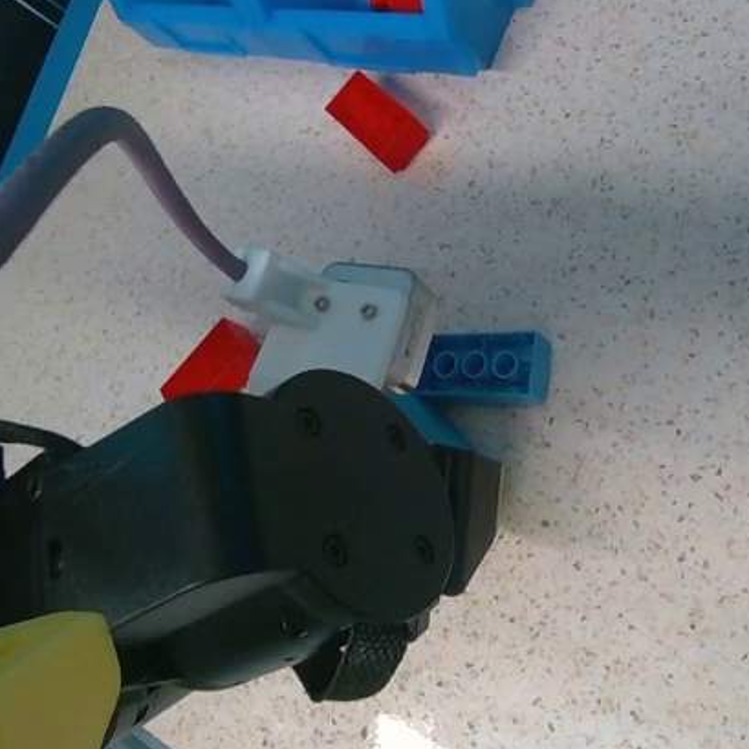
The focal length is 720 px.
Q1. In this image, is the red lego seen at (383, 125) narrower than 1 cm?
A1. No.

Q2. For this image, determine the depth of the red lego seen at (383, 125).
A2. Estimated at 41.3 cm.

